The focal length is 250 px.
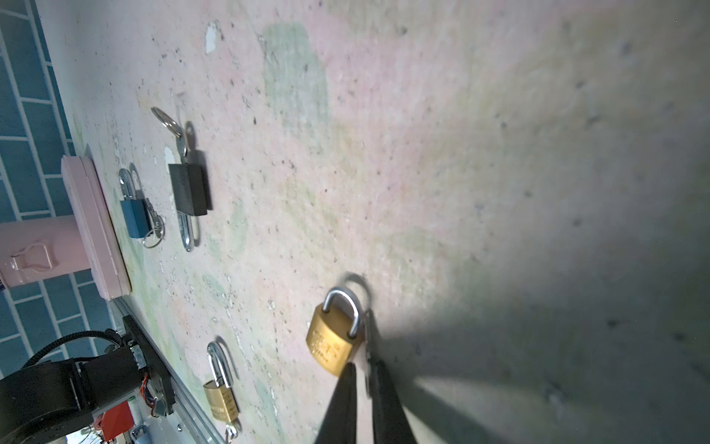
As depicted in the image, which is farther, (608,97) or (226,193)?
(226,193)

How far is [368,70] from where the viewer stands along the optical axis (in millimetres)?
74

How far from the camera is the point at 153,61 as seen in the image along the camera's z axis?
0.17 metres

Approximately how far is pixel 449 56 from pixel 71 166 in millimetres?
516

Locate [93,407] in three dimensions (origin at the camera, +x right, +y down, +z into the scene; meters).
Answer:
(-0.354, 0.215, 0.328)

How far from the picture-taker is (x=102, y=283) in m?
0.36

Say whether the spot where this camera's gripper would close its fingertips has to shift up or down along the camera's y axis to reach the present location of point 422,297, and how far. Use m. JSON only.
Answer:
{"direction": "up", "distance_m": 0.031}

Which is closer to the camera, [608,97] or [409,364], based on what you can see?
[608,97]

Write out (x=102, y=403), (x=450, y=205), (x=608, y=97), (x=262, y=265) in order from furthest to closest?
(x=102, y=403), (x=262, y=265), (x=450, y=205), (x=608, y=97)

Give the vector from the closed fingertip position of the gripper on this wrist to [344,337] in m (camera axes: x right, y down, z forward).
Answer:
(-0.005, -0.014, -0.002)

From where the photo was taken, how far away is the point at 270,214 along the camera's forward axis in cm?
11.9

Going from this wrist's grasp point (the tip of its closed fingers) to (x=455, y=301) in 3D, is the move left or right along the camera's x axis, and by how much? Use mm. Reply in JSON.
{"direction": "right", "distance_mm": 28}

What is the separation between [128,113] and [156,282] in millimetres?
165

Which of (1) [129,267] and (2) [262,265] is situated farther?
(1) [129,267]

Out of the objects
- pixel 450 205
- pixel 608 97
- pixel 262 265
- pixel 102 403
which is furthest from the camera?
pixel 102 403

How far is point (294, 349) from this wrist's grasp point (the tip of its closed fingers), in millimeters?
50

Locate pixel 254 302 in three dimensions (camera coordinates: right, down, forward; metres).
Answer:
(-0.063, 0.039, 0.147)

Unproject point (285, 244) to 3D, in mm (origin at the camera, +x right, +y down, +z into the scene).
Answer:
(-35, 5, 116)

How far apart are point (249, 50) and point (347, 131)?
0.203 ft

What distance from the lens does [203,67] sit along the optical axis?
0.422 ft

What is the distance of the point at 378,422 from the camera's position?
0.231 feet

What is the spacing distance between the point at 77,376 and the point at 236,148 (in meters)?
0.42

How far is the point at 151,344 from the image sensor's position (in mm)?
377

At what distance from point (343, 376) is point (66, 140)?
0.73 m

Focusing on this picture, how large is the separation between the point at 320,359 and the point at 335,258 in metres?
0.04

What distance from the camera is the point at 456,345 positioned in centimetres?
7.4

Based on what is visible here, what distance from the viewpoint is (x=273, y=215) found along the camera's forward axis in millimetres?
118
